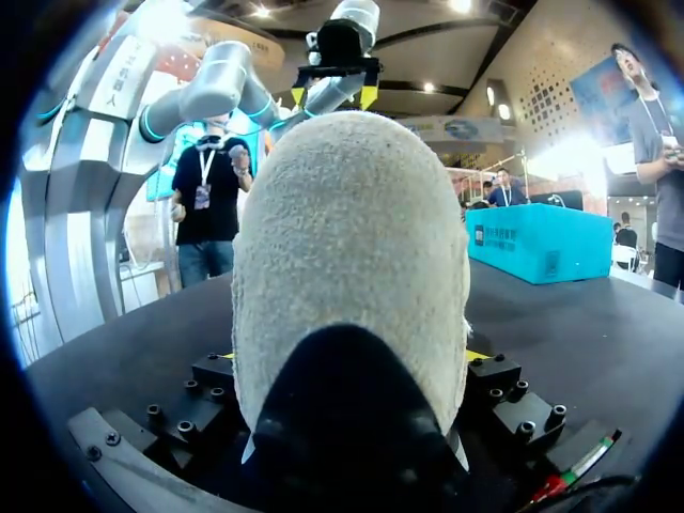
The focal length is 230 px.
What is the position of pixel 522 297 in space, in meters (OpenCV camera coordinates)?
(0.236, 0.050, 0.257)

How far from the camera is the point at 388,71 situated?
427.7 centimetres

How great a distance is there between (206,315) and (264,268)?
0.252 metres

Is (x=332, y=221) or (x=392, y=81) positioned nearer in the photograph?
(x=332, y=221)

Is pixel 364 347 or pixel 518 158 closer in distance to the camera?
pixel 364 347

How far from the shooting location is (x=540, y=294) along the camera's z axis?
25.8cm

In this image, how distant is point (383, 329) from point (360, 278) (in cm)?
1.3

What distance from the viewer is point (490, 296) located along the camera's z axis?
0.277m

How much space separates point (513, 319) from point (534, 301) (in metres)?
0.080

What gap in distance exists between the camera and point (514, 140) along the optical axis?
4069 millimetres

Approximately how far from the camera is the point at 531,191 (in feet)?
14.062

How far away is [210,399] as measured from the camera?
0.054m

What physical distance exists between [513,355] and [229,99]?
586mm

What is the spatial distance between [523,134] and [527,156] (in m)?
0.602

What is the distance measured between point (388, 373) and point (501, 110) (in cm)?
672.5

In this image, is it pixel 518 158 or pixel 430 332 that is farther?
pixel 518 158

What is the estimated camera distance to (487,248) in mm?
488

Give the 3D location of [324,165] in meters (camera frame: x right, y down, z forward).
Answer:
(-0.008, -0.024, 0.052)

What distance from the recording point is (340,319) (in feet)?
0.159

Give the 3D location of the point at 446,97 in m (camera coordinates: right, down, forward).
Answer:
(2.595, -4.824, 4.889)

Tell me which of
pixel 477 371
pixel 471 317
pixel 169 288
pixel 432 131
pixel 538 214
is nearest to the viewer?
pixel 477 371

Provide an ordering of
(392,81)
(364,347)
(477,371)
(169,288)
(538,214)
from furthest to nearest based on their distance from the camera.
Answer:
(392,81) > (169,288) > (538,214) > (477,371) > (364,347)

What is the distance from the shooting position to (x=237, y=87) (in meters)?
0.314
